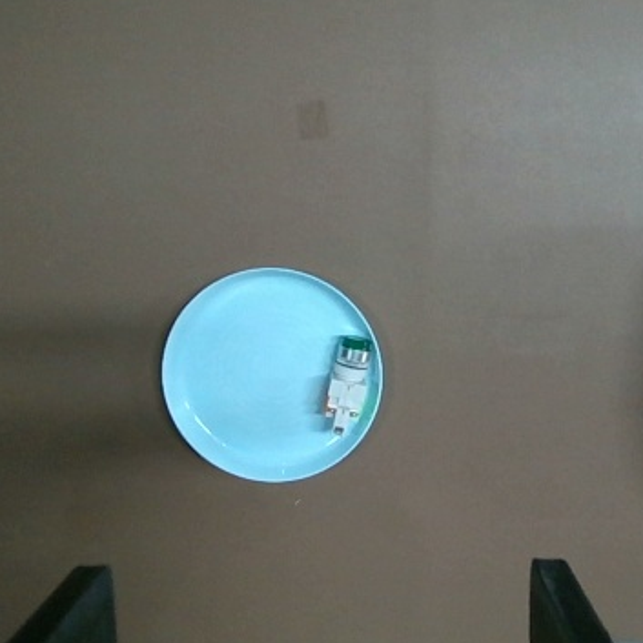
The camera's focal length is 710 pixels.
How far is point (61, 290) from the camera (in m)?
0.593
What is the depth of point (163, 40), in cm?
56.5
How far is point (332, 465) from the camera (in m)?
0.602
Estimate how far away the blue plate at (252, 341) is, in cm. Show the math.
Physical span: about 18.4 cm
Opposite edges: (163, 375), (381, 375)
Span in pixels = 381 - 163 = 218 px
Depth = focal length * physical span / span in pixels = 710 * 18.4 / 218 = 59.9 cm
